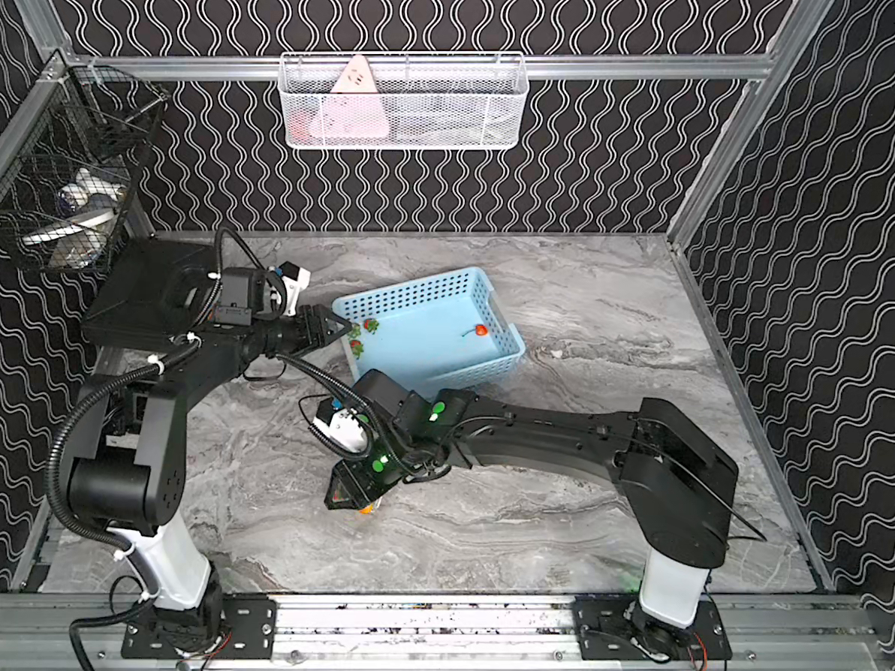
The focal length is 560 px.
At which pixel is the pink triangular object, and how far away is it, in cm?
(353, 108), 87.4 cm
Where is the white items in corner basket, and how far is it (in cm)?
(89, 203), 88.4 cm
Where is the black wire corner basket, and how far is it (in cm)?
(75, 154), 102.5 cm
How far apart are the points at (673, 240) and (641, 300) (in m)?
0.223
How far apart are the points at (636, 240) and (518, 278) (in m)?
0.294
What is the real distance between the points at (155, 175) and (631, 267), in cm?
100.7
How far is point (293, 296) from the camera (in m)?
0.865
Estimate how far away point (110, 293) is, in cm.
106.4
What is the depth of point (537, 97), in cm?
102.6
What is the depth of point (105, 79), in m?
0.949
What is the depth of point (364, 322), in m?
1.066
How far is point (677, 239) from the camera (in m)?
1.243
